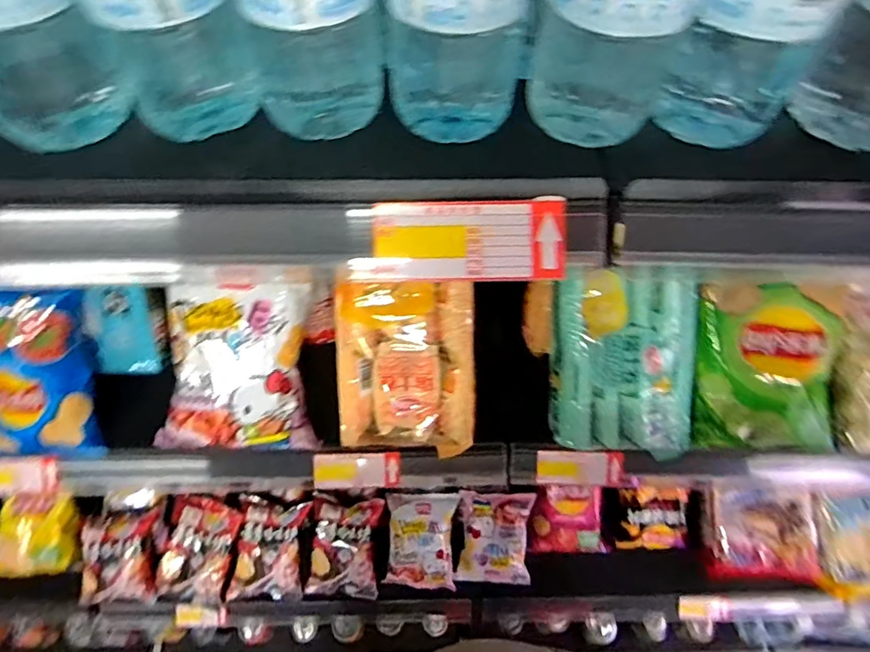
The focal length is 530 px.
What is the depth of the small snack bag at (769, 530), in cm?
98.7
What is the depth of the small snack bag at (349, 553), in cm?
97.5
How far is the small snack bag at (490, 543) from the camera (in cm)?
98.2
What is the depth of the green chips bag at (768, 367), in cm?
56.1
